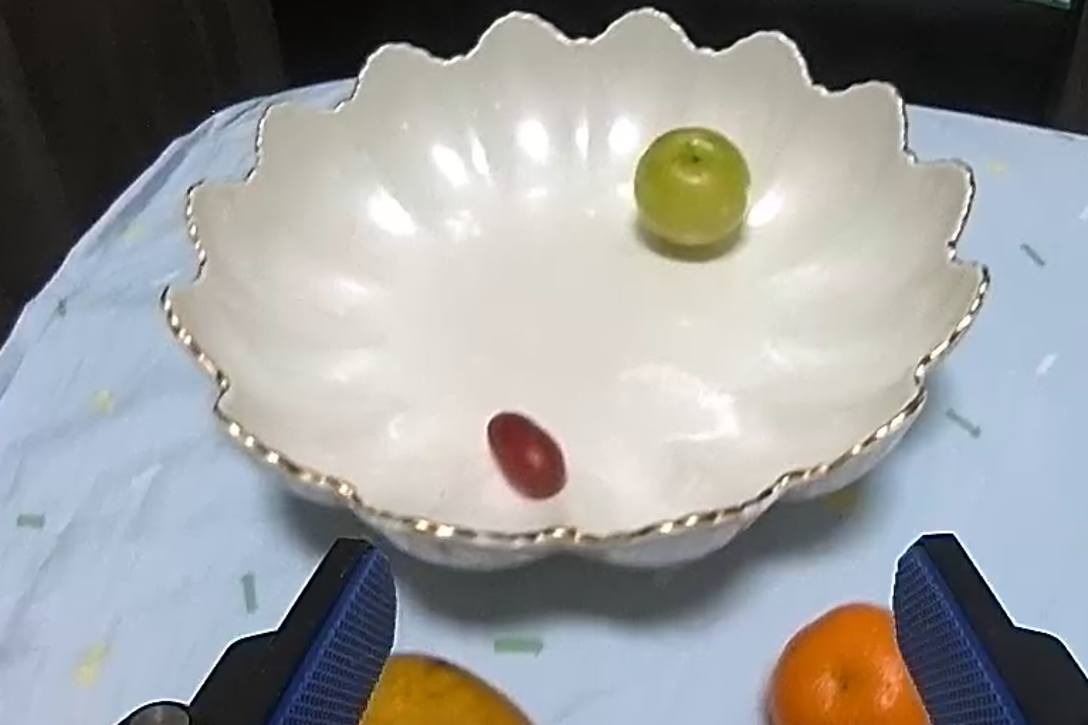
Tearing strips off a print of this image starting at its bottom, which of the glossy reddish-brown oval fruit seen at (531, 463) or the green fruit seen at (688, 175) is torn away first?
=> The glossy reddish-brown oval fruit.
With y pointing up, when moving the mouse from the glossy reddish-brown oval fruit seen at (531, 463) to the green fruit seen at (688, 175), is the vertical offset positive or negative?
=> Positive.
